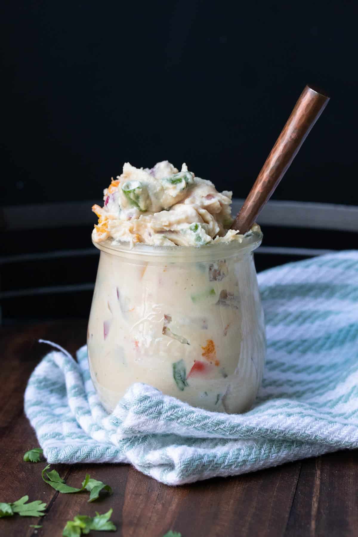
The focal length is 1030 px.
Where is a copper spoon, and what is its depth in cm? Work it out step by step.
Pixel: (282, 155)
Edge pixels: (239, 230), (319, 90)
Size in pixels = √((319 - 239)² + (230 - 90)²) = 161 px
Actual size ≈ 6.8 cm
Distance = focal length × actual size / size in pixels = 1030 × 6.8 / 161 = 43.5 cm
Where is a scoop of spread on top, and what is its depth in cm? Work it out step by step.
Pixel: (164, 209)
Edge pixels: (93, 205), (231, 213)
Size in pixels = √((231 - 93)² + (213 - 205)²) = 138 px
Actual size ≈ 5.8 cm
Distance = focal length × actual size / size in pixels = 1030 × 5.8 / 138 = 43.3 cm
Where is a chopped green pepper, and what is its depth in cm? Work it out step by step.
Pixel: (180, 374)
Edge pixels: (179, 360), (182, 391)
Size in pixels = √((182 - 179)² + (391 - 360)²) = 31 px
Actual size ≈ 1.3 cm
Distance = focal length × actual size / size in pixels = 1030 × 1.3 / 31 = 43.2 cm
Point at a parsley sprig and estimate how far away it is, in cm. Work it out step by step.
Pixel: (68, 489)
Edge pixels: (42, 477), (111, 492)
Size in pixels = √((111 - 42)² + (492 - 477)²) = 71 px
Actual size ≈ 2.8 cm
Distance = focal length × actual size / size in pixels = 1030 × 2.8 / 71 = 40.6 cm
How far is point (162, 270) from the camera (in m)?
0.431
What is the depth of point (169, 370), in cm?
43.3
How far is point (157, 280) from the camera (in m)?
0.432
